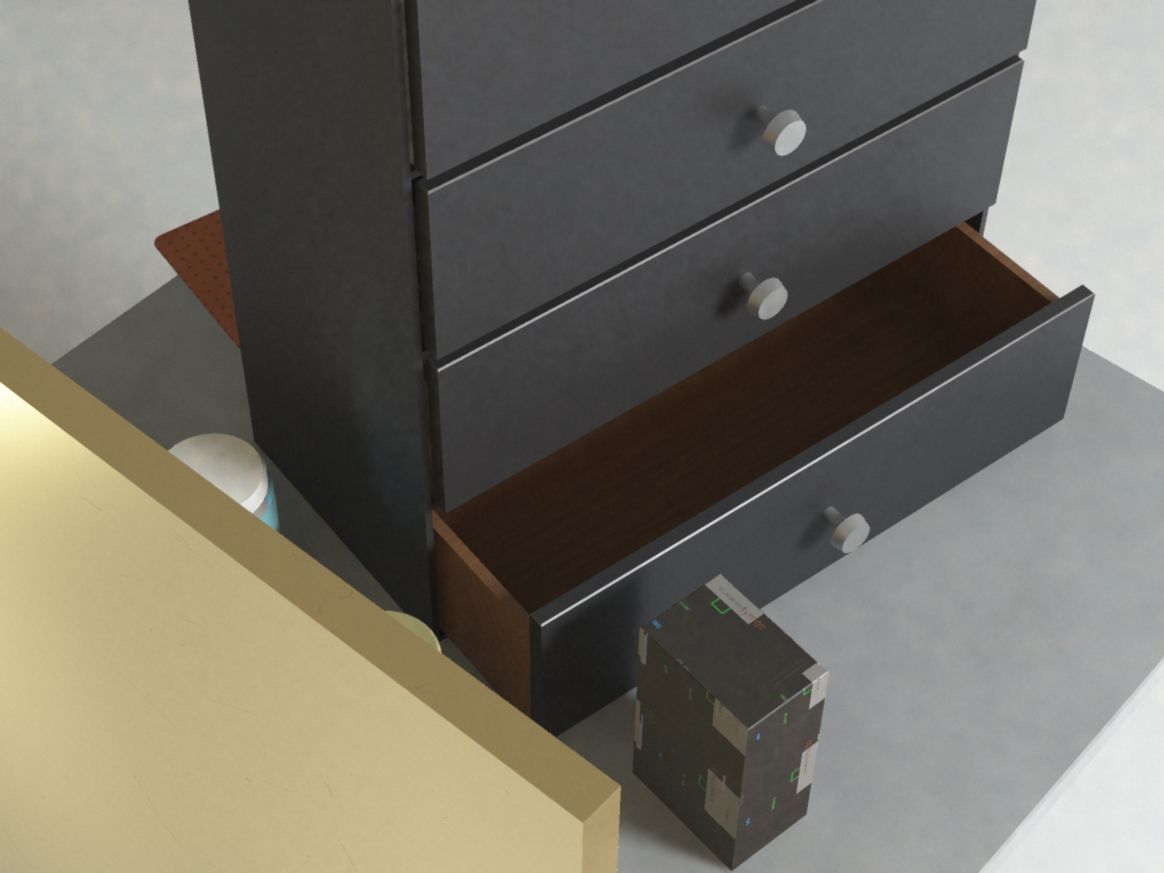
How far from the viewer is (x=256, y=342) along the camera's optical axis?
4.954 ft

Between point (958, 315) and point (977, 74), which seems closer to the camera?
point (977, 74)

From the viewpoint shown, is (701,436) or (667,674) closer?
(667,674)

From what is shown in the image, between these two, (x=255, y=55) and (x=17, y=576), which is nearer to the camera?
(x=17, y=576)

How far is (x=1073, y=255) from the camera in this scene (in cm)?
267.4

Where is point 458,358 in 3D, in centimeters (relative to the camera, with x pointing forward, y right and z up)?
(129.8, -7.1, 4.5)

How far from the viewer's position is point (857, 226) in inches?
58.32

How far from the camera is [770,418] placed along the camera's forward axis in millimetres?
1625

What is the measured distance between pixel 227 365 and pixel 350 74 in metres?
0.525

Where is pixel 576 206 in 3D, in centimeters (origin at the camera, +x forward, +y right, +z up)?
(127.6, -0.3, 13.1)

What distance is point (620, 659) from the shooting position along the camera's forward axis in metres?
1.432

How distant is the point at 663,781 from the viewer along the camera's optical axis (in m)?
1.401

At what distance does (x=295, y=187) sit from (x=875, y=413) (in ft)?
1.331

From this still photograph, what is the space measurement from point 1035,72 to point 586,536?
1.562 meters

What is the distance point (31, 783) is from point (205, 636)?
358 millimetres

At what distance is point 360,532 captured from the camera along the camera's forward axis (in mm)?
1515

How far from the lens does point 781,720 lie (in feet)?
4.248
